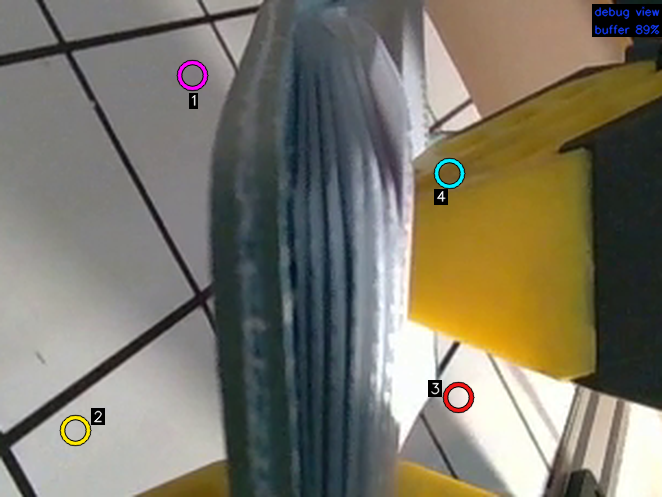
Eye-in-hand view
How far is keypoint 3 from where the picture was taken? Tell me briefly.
Somewhere near 44.2 cm.
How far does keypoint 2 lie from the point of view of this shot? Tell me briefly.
Estimated at 24.0 cm.
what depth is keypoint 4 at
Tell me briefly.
About 13.8 cm from the camera.
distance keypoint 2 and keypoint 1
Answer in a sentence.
I'd say 16.6 cm.
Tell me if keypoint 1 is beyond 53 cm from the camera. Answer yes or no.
no
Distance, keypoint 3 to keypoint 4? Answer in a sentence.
I'd say 31.8 cm.
